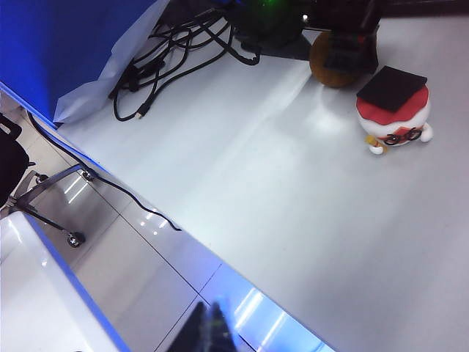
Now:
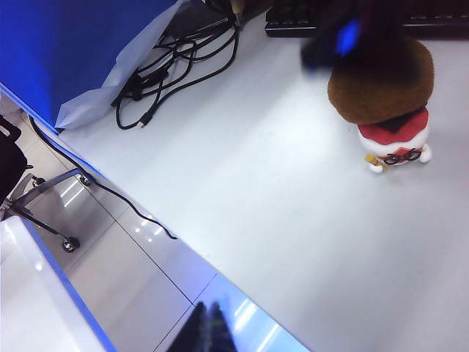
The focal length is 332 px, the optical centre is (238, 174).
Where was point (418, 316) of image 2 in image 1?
[421, 296]
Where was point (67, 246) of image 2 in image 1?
[73, 241]
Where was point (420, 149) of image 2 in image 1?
[420, 129]
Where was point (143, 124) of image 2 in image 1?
[141, 115]
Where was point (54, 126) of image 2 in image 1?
[52, 120]
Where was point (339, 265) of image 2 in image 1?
[341, 248]
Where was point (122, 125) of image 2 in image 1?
[120, 116]
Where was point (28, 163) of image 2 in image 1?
[31, 160]
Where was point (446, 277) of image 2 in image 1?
[449, 256]
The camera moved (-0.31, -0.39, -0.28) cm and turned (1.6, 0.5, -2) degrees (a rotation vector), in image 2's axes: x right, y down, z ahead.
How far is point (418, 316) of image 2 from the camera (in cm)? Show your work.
Same point in image 1: (421, 296)
Lens distortion: small
Corrected for the turn = (421, 296) rotated by (-1.6, -0.5, 2) degrees = (415, 312)
Shift in y = 312 - 316 = -4 px, too small to triangulate
Estimated depth ≈ 22.7 cm
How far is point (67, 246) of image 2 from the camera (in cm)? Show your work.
Same point in image 1: (73, 241)
Lens distortion: small
Corrected for the turn = (73, 241) rotated by (-1.6, -0.5, 2) degrees = (66, 245)
Shift in x = 66 - 67 = -1 px, too small to triangulate
Estimated depth ≈ 152.9 cm
